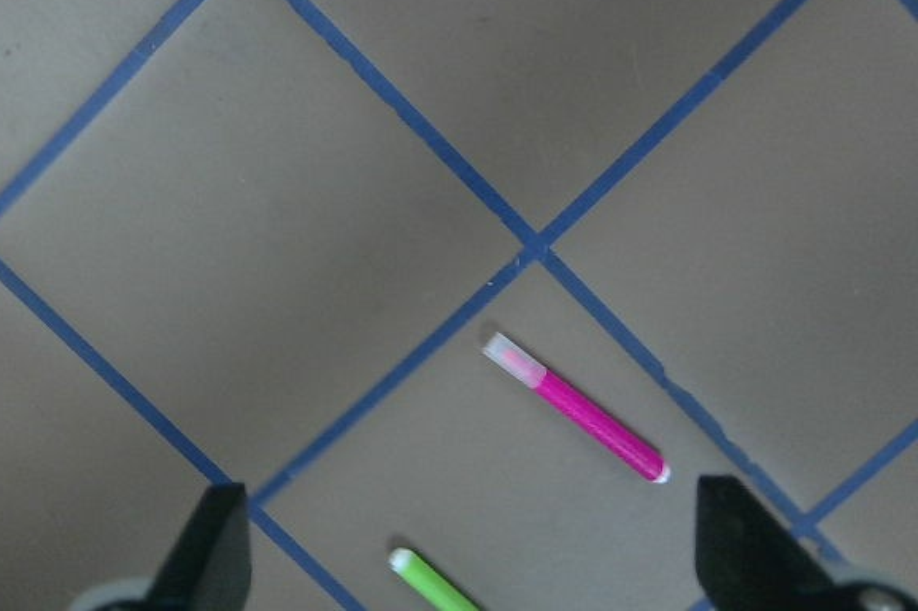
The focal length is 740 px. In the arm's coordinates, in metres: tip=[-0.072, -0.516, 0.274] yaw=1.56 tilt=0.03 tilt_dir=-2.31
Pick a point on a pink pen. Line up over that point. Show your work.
Pink pen: at (559, 395)
Spot straight below the gripper: (446, 286)
Offset right in the image: about 0.065 m
Offset up in the image: about -0.063 m
Image right, in the arm's axes = (cos(yaw), sin(yaw)) = (cos(1.56), sin(1.56)) = (0.011, 1.000)
Image up, in the arm's axes = (-sin(yaw), cos(yaw)) = (-1.000, 0.011)
Move = offset right * image right + offset up * image up = 0.065 * (0.011, 1.000) + (-0.063) * (-1.000, 0.011) = (0.064, 0.064) m
Goal = tip + move = (-0.072, -0.516) + (0.064, 0.064) = (-0.008, -0.452) m
Length of the move = sqrt(0.064^2 + 0.064^2) = 0.091 m
Already lined up (within 0.02 m)? 0.091 >= 0.02, so no
